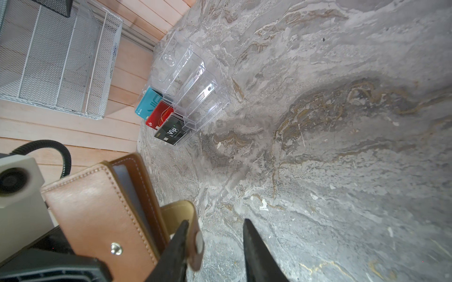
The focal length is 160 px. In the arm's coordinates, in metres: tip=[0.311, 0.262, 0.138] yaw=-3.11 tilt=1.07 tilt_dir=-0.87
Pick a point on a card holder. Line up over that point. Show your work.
Card holder: pixel (102, 203)
Spot straight below the gripper: (296, 210)
Error right in the image: about -0.042 m
Error up in the image: about 0.014 m
Image right, in the arm's axes = (cos(yaw), sin(yaw)) = (cos(-3.11), sin(-3.11)) = (-1.000, -0.032)
Image up, in the arm's axes = (-sin(yaw), cos(yaw)) = (0.032, -1.000)
Move = error right * image right + error up * image up = -0.042 * (-1.000, -0.032) + 0.014 * (0.032, -1.000) = (0.042, -0.013) m
Target = tip + move = (0.311, 0.262) + (0.042, -0.013) = (0.353, 0.249) m
Length of the move = sqrt(0.042^2 + (-0.013)^2) = 0.044 m
Lined up already (within 0.02 m)? 0.044 >= 0.02, so no
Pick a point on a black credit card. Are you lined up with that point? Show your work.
Black credit card: pixel (170, 133)
Spot straight below the gripper: (296, 210)
Error right in the image: about -0.244 m
Error up in the image: about 0.136 m
Image right, in the arm's axes = (cos(yaw), sin(yaw)) = (cos(-3.11), sin(-3.11)) = (-1.000, -0.032)
Image up, in the arm's axes = (-sin(yaw), cos(yaw)) = (0.032, -1.000)
Move = error right * image right + error up * image up = -0.244 * (-1.000, -0.032) + 0.136 * (0.032, -1.000) = (0.248, -0.128) m
Target = tip + move = (0.311, 0.262) + (0.248, -0.128) = (0.559, 0.134) m
Length of the move = sqrt(0.248^2 + (-0.128)^2) = 0.279 m
Lined up (within 0.02 m)? 0.279 >= 0.02, so no
